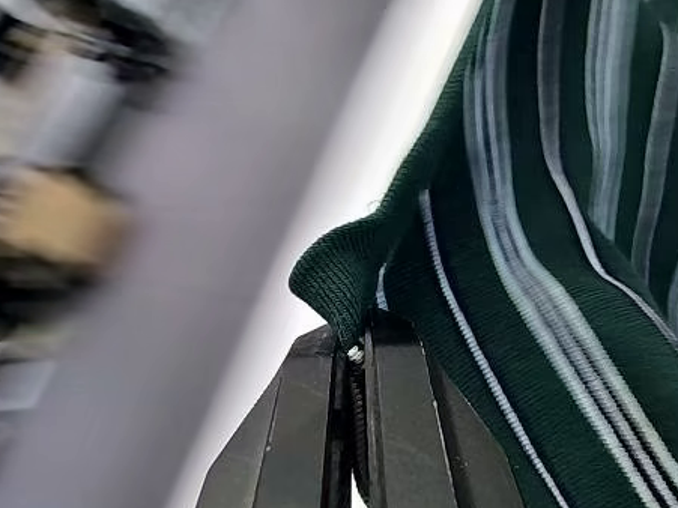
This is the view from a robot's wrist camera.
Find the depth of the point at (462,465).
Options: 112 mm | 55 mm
55 mm

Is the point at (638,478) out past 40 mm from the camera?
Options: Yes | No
Yes

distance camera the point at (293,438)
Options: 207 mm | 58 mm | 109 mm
58 mm

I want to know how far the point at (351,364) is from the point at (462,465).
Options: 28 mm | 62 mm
28 mm

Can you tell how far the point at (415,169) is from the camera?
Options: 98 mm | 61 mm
98 mm

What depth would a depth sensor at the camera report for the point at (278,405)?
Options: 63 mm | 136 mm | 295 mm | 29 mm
63 mm

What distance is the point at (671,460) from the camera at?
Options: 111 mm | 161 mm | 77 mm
77 mm

